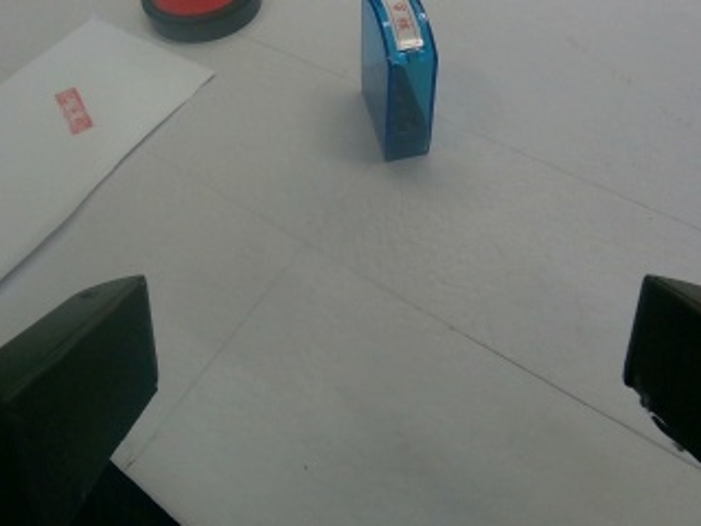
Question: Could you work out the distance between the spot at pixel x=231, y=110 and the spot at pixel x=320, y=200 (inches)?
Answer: 3.0 inches

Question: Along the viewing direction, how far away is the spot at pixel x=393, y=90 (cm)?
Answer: 18.5 centimeters

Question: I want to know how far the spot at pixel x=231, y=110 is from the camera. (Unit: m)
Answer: 0.243 meters

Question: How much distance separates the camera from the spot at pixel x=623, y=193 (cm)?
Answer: 20.5 centimeters

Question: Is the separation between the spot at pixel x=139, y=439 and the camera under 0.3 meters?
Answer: Yes

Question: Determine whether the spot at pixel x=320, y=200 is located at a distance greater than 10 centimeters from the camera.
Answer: Yes

